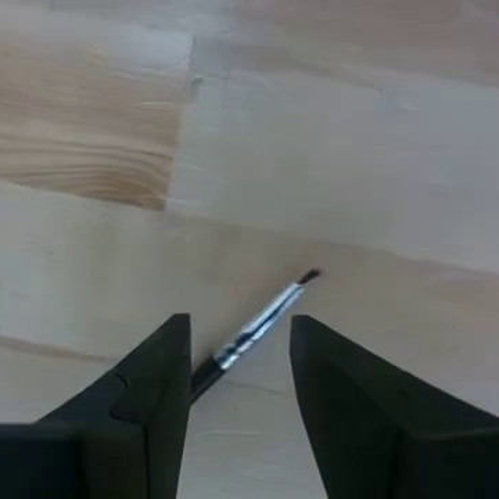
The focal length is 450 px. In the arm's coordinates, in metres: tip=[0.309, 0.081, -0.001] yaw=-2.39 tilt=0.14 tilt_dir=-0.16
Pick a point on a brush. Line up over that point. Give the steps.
Brush: at (255, 333)
Where the gripper would land: (241, 309)
Offset right in the image ≈ 0.004 m
Offset up in the image ≈ -0.006 m
Image right, in the arm's axes = (cos(yaw), sin(yaw)) = (cos(-2.39), sin(-2.39)) = (-0.731, -0.683)
Image up, in the arm's axes = (-sin(yaw), cos(yaw)) = (0.683, -0.731)
Move = offset right · image right + offset up · image up = 0.004 · (-0.731, -0.683) + (-0.006) · (0.683, -0.731) = (-0.007, 0.002) m
Goal = tip + move = (0.309, 0.081) + (-0.007, 0.002) = (0.302, 0.083) m
Length of the move = √((-0.007)² + 0.002²) = 0.007 m
Lined up already (within 0.02 m)? 0.007 < 0.02, so yes
